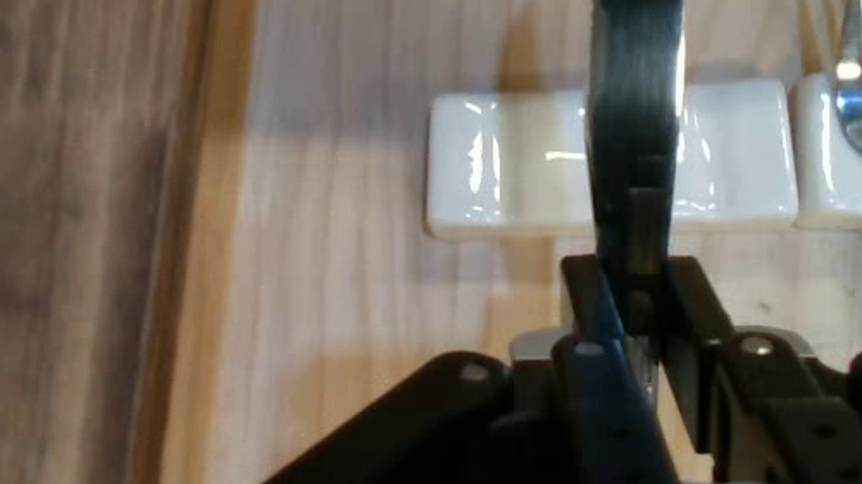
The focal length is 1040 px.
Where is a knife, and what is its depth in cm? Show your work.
Position in the image: (638, 50)
Endpoints: (594, 24), (681, 29)
Size in pixels = √((681 - 594)² + (29 - 24)²) = 87 px
True size ≈ 1.3 cm
Distance = focal length · true size / size in pixels = 1040 · 1.3 / 87 = 15.5 cm
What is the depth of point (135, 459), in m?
0.211
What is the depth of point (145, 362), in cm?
21.5
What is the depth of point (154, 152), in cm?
22.4
